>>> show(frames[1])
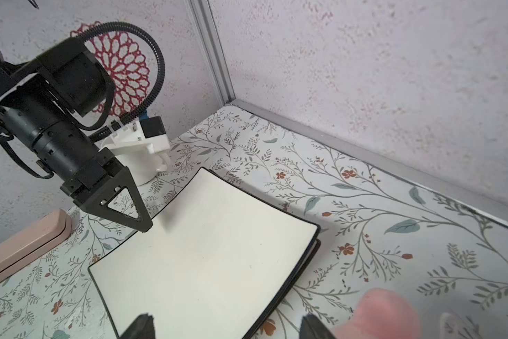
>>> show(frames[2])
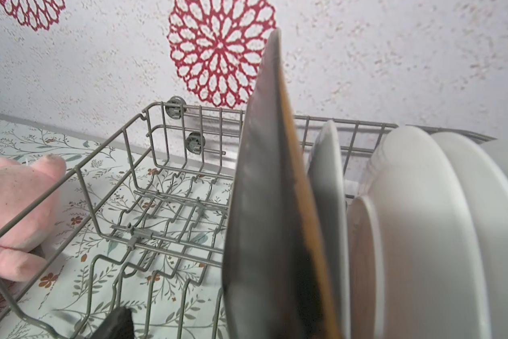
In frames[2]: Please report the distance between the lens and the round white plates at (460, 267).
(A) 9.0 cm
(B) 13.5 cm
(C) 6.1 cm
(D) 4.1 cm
(A)
